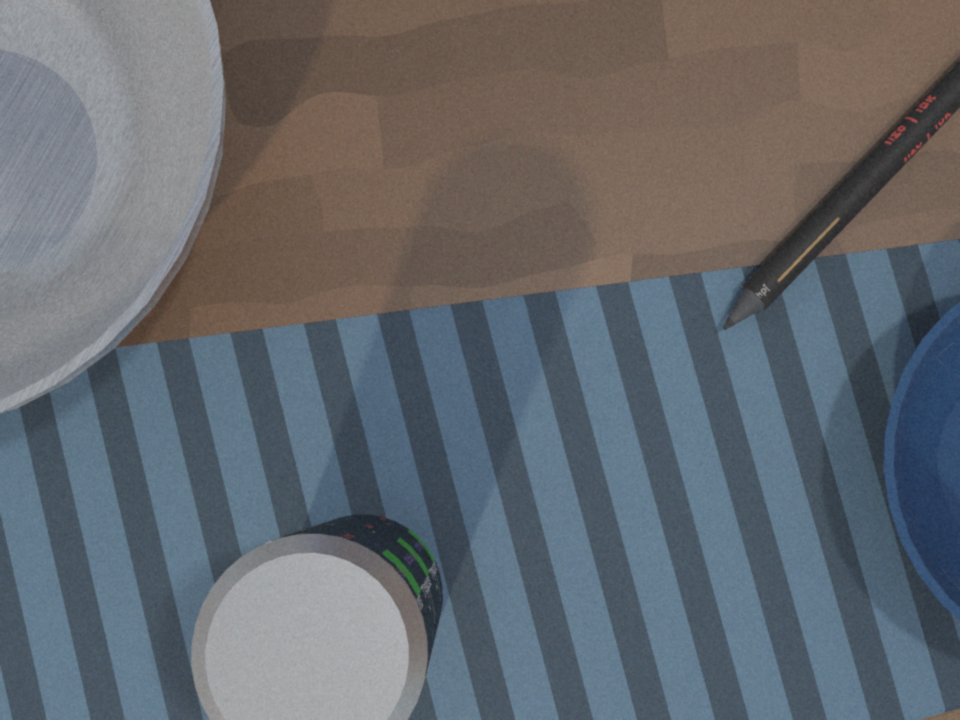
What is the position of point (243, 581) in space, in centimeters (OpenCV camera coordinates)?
(-5.3, 4.9, 26.7)

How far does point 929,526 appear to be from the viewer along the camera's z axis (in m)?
0.389

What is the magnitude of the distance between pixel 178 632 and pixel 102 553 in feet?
0.120

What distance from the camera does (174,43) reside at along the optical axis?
15.11 inches

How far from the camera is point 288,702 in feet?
0.869

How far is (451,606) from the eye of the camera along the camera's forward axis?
1.309 feet

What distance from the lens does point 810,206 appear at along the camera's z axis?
41.1 centimetres

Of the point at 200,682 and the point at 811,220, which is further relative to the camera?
the point at 811,220

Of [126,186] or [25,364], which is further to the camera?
[126,186]

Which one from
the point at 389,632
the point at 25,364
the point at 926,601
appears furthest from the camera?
the point at 926,601

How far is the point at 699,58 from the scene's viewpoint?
416mm

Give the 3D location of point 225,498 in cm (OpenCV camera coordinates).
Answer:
(-8.5, 4.6, 40.2)

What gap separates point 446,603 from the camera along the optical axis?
39.9 cm

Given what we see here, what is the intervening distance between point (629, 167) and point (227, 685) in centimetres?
22.8

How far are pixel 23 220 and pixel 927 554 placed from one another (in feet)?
1.036

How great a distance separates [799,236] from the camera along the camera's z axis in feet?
1.312

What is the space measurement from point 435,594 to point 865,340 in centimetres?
17.4

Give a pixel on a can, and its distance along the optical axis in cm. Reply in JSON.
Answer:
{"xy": [321, 626], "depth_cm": 26.6}
